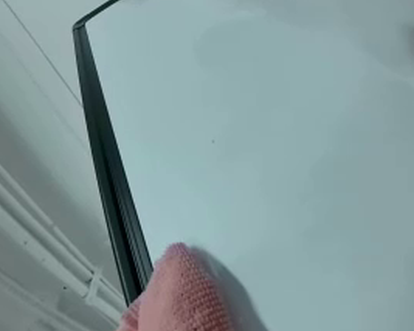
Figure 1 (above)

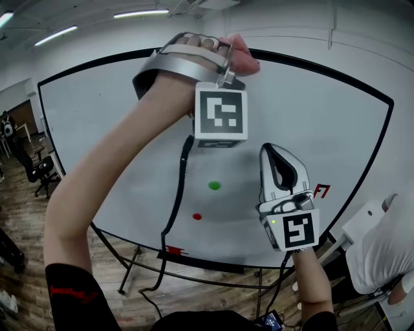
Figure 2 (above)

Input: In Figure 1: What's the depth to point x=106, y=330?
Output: 5.8 feet, roughly.
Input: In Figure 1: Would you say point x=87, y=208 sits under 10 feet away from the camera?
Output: yes
